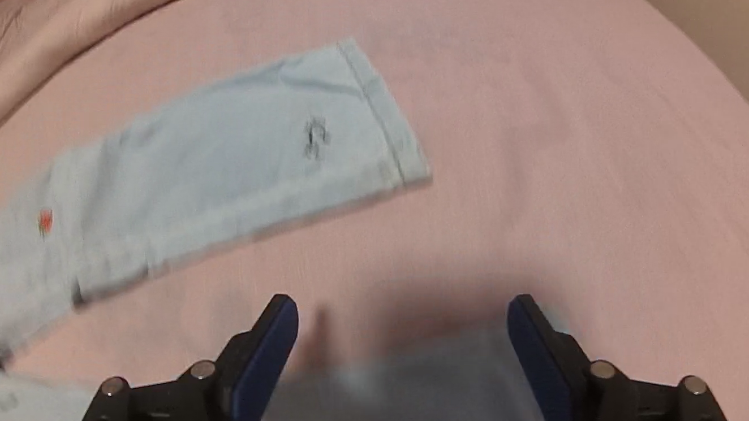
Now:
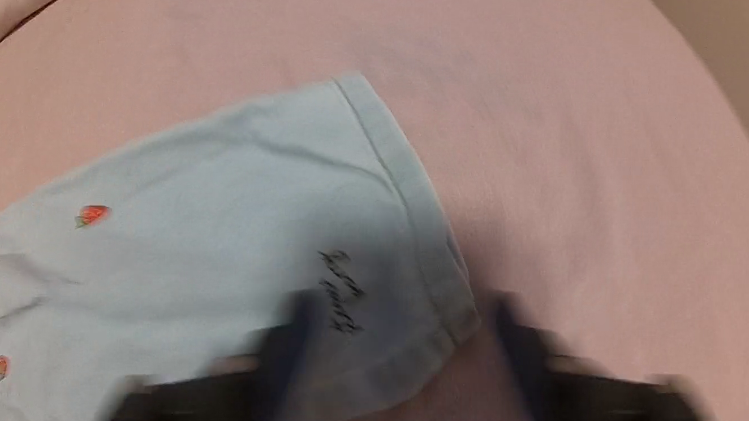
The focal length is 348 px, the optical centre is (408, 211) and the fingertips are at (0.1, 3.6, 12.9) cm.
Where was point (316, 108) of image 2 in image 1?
[324, 59]
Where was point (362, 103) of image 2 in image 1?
[351, 53]
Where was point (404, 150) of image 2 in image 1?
[376, 77]
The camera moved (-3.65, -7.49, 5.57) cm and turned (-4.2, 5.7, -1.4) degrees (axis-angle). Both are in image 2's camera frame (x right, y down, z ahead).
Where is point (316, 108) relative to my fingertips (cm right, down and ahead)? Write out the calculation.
Match in image 1: (324, 59)
Lens distortion: too large to triangulate
Depth ≈ 14.7 cm
Right of the camera ≈ -4.1 cm
Down from the camera ≈ -4.6 cm
From the fingertips = (right, down, depth) - fingertips = (-4.1, -4.6, 14.7) - (0.1, 3.6, 12.9) = (-4.2, -8.2, 1.8) cm
Between the fingers? no
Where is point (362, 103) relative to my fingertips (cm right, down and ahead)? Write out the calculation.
Match in image 1: (351, 53)
Lens distortion: too large to triangulate
Depth ≈ 15.1 cm
Right of the camera ≈ -2.1 cm
Down from the camera ≈ -4.9 cm
From the fingertips = (right, down, depth) - fingertips = (-2.1, -4.9, 15.1) - (0.1, 3.6, 12.9) = (-2.2, -8.5, 2.2) cm
Between the fingers? no
